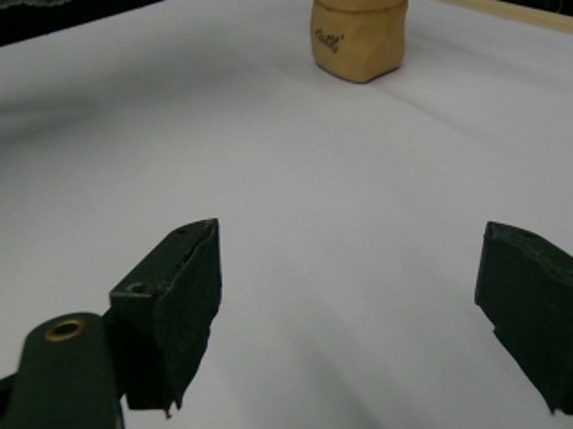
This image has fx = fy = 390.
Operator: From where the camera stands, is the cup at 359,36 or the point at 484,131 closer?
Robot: the point at 484,131
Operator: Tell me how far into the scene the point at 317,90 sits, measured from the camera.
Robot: 12.9 in
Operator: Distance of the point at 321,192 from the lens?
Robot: 9.4 in
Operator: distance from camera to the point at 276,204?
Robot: 9.4 in
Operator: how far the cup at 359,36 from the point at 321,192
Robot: 5.6 in
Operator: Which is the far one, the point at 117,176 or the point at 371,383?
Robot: the point at 117,176
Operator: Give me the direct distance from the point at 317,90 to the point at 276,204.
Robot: 5.4 in
